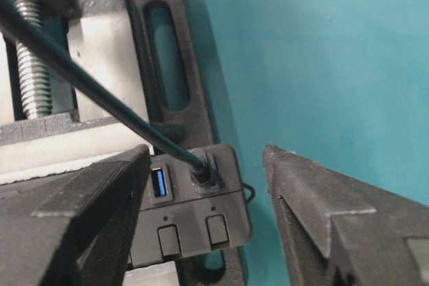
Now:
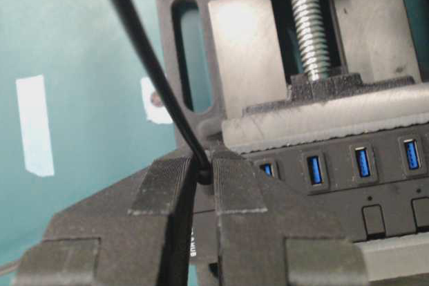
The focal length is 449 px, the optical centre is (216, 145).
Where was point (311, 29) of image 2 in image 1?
[32, 69]
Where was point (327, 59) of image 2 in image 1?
[47, 99]
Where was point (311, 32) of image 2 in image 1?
[32, 72]
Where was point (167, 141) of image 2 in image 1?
out of view
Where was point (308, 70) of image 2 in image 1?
[26, 109]
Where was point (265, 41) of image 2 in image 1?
out of view
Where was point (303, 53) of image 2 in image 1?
[23, 92]
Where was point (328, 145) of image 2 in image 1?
[27, 185]
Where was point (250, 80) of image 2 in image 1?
out of view
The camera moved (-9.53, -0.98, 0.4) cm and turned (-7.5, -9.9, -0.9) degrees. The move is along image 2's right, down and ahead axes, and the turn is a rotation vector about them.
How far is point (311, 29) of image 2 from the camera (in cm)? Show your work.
Same point in image 1: (32, 69)
Lens distortion: small
Corrected for the turn = (32, 69) rotated by (7.5, 9.9, 0.9) degrees = (115, 10)
Shift in x = 115 - 311 = -196 px
Pixels from centre = 115 - 216 = -101 px
Depth = (focal length × move right - pixels from centre × move ahead) / shift = (449 × (-9.53) - (-101) × 0.4) / (-196) = (-4278.97 - (-40.4)) / (-196) = -4238.57 / (-196) = 21.6 cm
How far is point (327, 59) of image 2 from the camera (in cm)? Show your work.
Same point in image 1: (47, 99)
Lens distortion: small
Corrected for the turn = (47, 99) rotated by (7.5, 9.9, 0.9) degrees = (130, 40)
Shift in x = 130 - 327 = -197 px
Pixels from centre = 130 - 216 = -86 px
Depth = (focal length × move right - pixels from centre × move ahead) / shift = (449 × (-9.53) - (-86) × 0.4) / (-197) = (-4278.97 - (-34.4)) / (-197) = -4244.57 / (-197) = 21.5 cm
